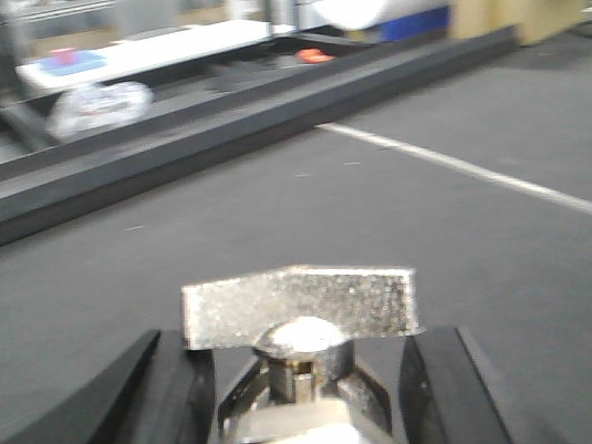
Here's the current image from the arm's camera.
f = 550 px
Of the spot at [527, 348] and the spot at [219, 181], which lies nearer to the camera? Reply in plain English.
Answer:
The spot at [527, 348] sits closer.
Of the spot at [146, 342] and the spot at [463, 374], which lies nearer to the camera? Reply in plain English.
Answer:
The spot at [463, 374] sits closer.
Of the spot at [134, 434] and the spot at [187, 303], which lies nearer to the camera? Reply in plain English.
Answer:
The spot at [134, 434] sits closer.
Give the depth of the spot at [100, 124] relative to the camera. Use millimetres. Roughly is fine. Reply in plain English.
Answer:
About 1470 millimetres from the camera.
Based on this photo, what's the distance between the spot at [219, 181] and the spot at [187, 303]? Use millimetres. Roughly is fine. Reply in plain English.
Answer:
Somewhere around 930 millimetres.
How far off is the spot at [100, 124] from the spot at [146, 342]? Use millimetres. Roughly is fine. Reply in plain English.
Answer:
Just about 1463 millimetres.
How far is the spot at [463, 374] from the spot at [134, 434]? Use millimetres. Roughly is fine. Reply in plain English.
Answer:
About 61 millimetres, straight-line.
